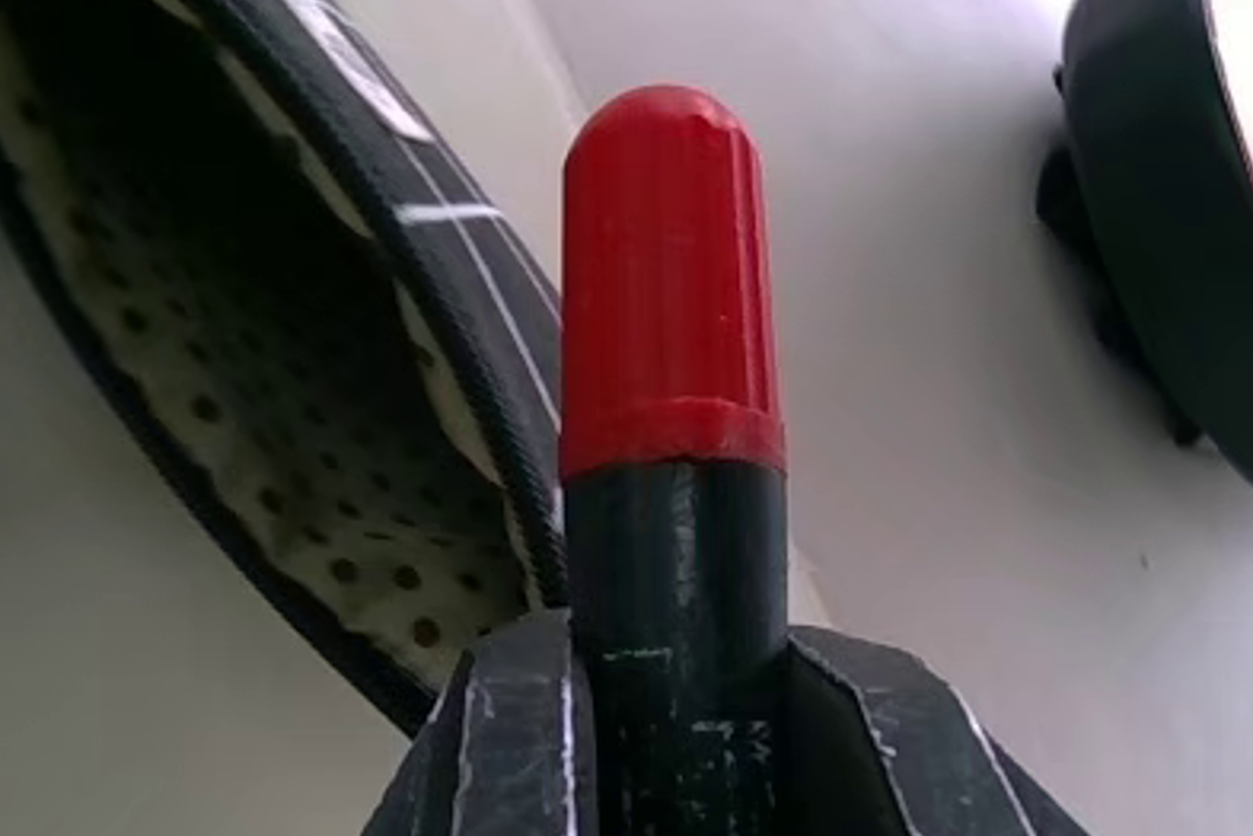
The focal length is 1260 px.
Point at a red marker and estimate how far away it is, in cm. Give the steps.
Location: (674, 432)
Opposite edges: (592, 684), (777, 677)
Apparent size = sqrt((777 - 592)^2 + (684 - 677)^2) = 185 px
Actual size ≈ 1.3 cm
Distance = focal length * actual size / apparent size = 1260 * 1.3 / 185 = 8.9 cm
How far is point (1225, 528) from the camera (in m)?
0.43
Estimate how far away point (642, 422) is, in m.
0.09
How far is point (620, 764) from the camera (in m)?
0.08
